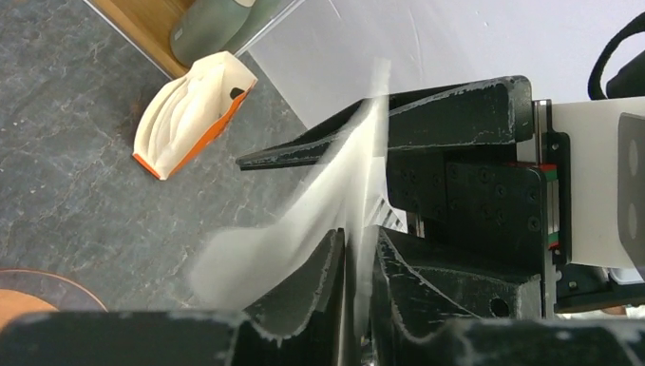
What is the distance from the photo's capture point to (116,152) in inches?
21.03

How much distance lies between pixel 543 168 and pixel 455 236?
2.15 inches

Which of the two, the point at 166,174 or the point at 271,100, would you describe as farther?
the point at 271,100

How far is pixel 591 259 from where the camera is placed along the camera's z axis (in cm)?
14.2

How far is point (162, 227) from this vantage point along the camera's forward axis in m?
0.539

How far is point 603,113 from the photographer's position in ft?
0.428

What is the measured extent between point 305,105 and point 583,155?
701 mm

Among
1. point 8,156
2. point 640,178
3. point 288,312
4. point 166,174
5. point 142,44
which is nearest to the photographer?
point 288,312

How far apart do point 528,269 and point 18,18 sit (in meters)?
0.609

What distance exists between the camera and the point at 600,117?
0.431 ft

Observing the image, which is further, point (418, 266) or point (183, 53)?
point (183, 53)

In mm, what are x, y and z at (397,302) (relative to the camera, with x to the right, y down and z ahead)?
(15, 23, 79)

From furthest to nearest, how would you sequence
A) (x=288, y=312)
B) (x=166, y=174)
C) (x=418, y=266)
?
(x=166, y=174)
(x=418, y=266)
(x=288, y=312)

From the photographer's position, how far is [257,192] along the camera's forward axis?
0.668 m

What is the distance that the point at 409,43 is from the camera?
69.2 centimetres

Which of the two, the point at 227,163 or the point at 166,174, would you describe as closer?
the point at 166,174

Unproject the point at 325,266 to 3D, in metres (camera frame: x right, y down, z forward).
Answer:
(0.001, 0.021, 0.103)

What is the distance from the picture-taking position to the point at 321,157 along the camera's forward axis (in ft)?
0.557

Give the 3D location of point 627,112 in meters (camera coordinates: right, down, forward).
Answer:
(0.099, -0.023, 0.124)

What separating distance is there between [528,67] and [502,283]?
2.004 ft

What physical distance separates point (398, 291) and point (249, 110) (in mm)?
667

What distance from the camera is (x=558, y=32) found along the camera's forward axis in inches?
23.37

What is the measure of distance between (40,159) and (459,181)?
47.3 cm
